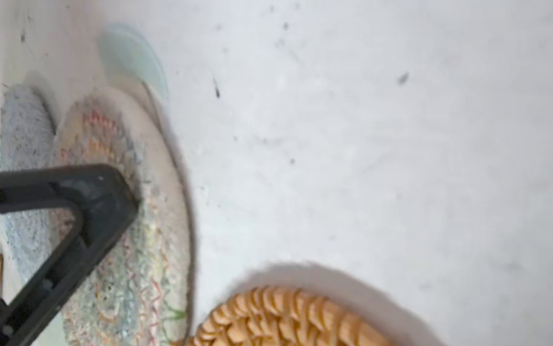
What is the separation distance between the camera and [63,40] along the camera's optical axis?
0.197m

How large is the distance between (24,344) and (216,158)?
7.6 centimetres

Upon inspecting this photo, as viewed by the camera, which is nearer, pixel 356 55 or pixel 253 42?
pixel 356 55

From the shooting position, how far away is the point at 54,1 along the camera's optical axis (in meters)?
0.203

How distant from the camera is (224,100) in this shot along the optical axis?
0.109 m

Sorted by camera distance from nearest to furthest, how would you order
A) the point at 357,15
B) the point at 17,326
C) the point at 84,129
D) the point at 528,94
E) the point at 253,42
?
the point at 528,94 → the point at 357,15 → the point at 253,42 → the point at 17,326 → the point at 84,129

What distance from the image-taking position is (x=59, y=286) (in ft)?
0.412

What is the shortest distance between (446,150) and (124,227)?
0.314ft

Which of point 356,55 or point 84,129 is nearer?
point 356,55

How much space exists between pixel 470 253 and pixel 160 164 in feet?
0.286

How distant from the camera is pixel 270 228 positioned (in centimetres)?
9.8

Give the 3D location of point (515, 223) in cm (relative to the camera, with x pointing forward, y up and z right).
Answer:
(5.9, -0.6, 3.1)

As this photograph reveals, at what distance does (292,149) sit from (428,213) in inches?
1.26

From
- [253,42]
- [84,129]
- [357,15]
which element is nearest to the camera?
[357,15]

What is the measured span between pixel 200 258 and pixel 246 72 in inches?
1.86

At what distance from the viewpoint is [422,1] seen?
71 millimetres

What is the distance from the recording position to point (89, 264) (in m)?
0.129

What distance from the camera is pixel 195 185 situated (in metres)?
0.121

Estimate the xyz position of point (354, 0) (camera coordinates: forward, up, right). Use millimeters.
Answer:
(80, 25, 13)

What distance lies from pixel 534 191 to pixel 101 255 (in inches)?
4.43

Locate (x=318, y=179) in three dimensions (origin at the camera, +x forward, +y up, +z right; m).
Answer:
(0.086, -0.002, 0.008)

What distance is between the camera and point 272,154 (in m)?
0.097
